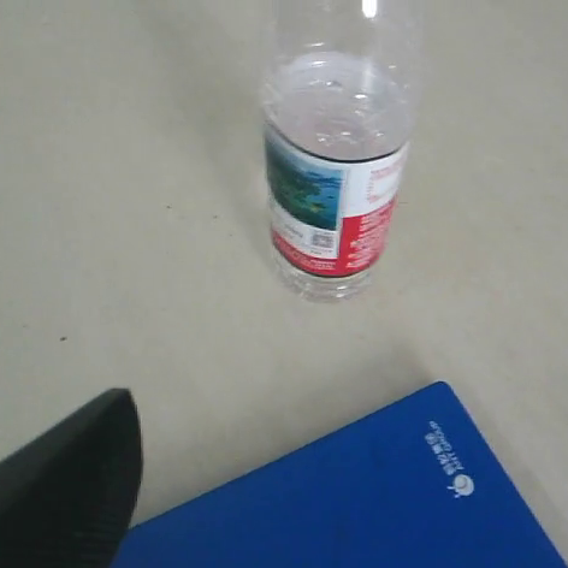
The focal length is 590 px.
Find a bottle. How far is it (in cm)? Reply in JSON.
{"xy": [341, 87], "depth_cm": 21.4}
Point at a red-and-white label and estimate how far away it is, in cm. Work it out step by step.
Location: (330, 205)
Edges: (271, 198), (390, 214)
Size in the image = sqrt((390 - 271)^2 + (214 - 198)^2) = 120 px
True size: about 5.4 cm
Distance from the camera = focal length * true size / size in the image = 590 * 5.4 / 120 = 26.6 cm
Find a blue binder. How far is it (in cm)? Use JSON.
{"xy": [400, 493], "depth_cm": 27.1}
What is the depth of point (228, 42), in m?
0.451
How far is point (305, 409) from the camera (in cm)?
30.2
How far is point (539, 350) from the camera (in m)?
0.344
